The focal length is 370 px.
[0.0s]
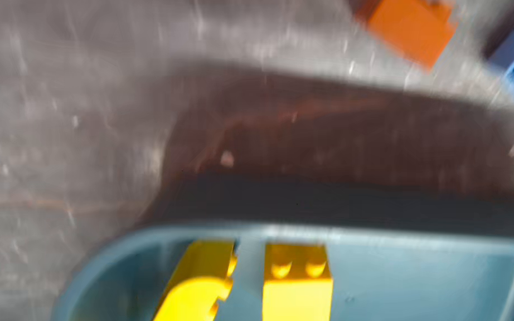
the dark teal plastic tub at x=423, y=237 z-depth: 13cm
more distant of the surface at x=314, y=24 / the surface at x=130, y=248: the surface at x=314, y=24
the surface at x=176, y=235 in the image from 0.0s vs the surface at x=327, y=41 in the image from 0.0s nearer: the surface at x=176, y=235 in the image from 0.0s
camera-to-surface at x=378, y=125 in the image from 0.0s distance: 18cm
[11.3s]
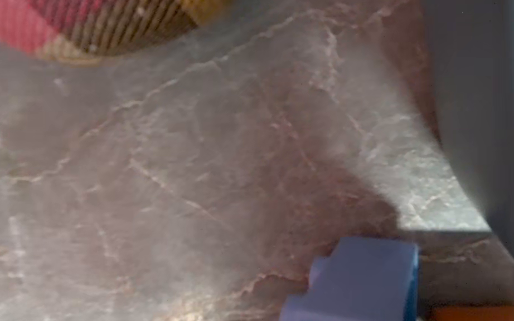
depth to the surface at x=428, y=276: 10cm
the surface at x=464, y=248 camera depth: 9cm
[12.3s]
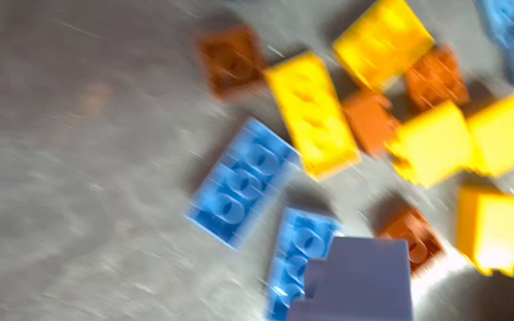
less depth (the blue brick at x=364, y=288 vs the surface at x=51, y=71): the blue brick at x=364, y=288
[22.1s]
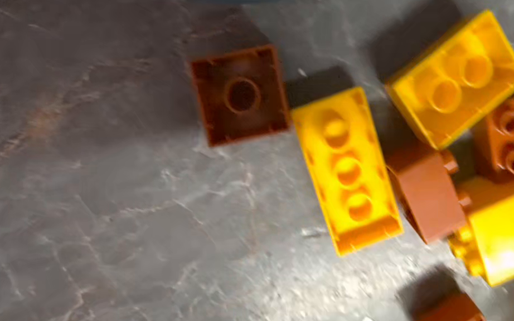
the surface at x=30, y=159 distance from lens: 18cm
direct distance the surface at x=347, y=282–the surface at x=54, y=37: 16cm
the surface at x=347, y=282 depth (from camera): 18cm
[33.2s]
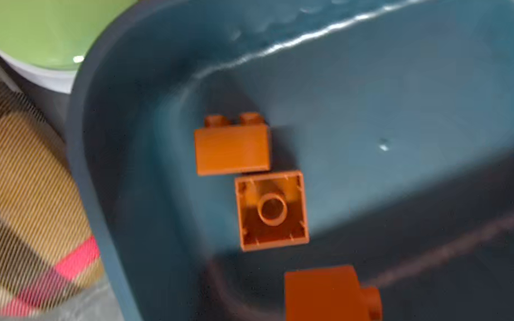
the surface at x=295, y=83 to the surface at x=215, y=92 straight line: 4cm
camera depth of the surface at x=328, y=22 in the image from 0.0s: 16cm
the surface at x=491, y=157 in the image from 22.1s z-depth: 14cm
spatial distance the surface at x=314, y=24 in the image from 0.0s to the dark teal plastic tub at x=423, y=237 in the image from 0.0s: 10cm
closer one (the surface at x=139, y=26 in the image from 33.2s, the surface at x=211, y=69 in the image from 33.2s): the surface at x=139, y=26 in the image from 33.2s
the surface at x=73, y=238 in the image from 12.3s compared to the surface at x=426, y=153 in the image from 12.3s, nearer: the surface at x=426, y=153 in the image from 12.3s
